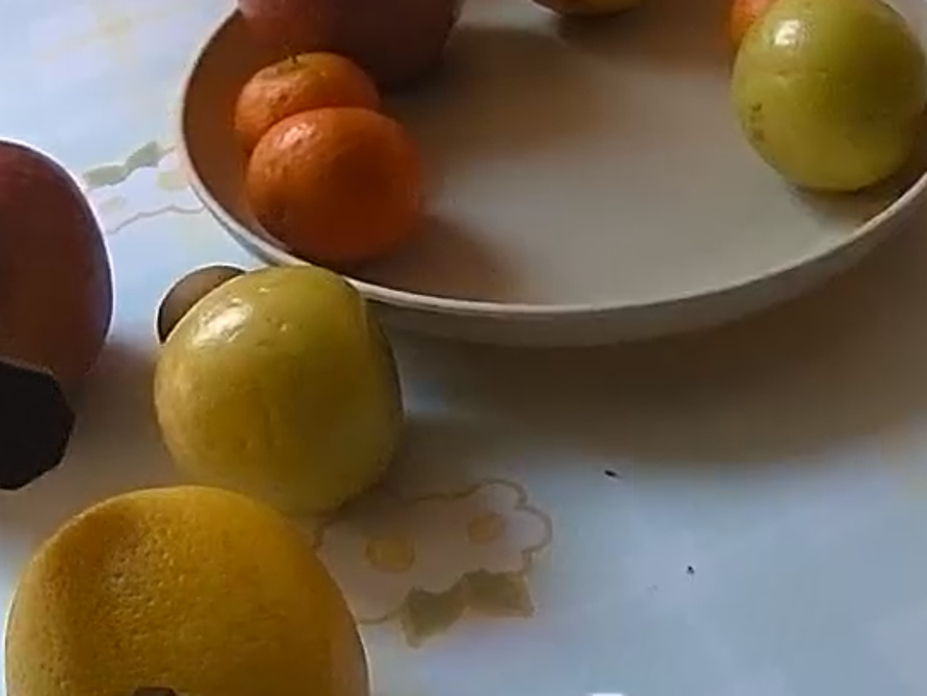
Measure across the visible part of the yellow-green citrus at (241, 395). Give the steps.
Real span ≈ 4.6 cm
Opposite edges: (153, 395), (400, 395)
Span in pixels = 400 - 153 = 247 px
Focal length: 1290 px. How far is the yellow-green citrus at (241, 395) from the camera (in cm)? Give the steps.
Distance = focal length · real span / span in pixels = 1290 · 4.6 / 247 = 24.0 cm
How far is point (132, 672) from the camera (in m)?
0.154
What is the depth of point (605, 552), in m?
0.234
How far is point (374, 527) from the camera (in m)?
0.247
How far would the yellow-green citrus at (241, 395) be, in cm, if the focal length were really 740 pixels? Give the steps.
Distance = focal length · real span / span in pixels = 740 · 4.6 / 247 = 13.8 cm
